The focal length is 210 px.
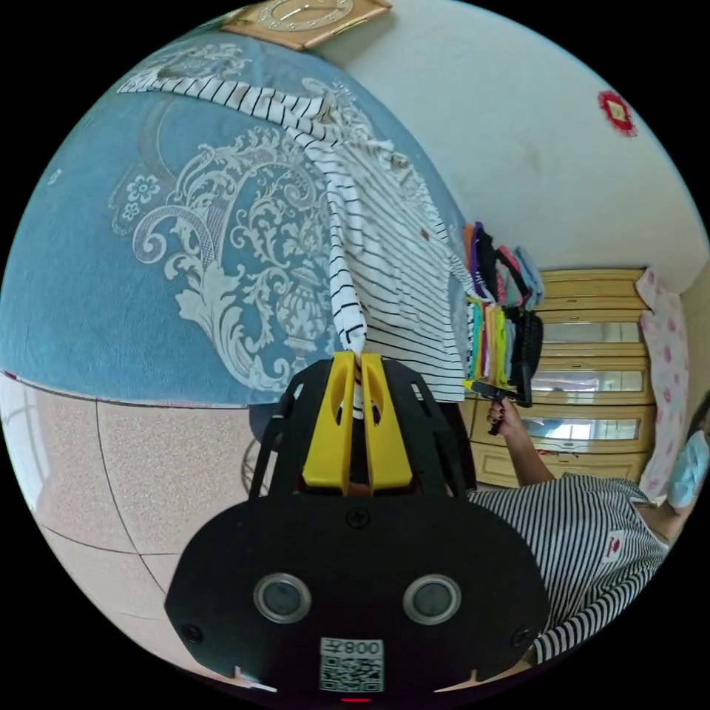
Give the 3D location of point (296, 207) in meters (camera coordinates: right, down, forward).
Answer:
(-0.094, -0.234, 0.256)

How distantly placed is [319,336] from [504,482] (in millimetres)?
2201

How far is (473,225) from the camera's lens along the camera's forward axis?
0.989 meters

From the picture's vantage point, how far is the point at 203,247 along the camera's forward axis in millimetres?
169

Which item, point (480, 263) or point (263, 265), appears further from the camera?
point (480, 263)

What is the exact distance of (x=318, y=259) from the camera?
29.1 cm

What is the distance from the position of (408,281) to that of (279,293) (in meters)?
0.360

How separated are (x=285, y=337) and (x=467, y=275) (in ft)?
3.205

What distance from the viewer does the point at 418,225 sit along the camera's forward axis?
0.552 metres

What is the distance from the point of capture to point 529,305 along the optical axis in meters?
1.321

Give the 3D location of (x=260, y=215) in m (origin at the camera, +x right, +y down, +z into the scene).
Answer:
(-0.130, -0.193, 0.217)

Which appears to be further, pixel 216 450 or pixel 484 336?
pixel 484 336

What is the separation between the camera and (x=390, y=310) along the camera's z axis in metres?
0.411

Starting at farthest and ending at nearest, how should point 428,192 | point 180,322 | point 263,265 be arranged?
point 428,192, point 263,265, point 180,322

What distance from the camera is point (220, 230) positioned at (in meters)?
0.181

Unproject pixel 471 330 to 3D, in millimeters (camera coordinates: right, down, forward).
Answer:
(562, -156, 938)

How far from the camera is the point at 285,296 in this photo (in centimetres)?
25.2

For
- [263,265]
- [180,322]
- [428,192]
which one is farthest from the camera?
[428,192]

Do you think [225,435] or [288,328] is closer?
[288,328]

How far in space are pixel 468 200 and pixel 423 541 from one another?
1.543 metres

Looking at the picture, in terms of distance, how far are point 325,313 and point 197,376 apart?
19.1 cm

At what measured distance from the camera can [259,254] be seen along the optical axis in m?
0.222

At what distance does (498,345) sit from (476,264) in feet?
1.487
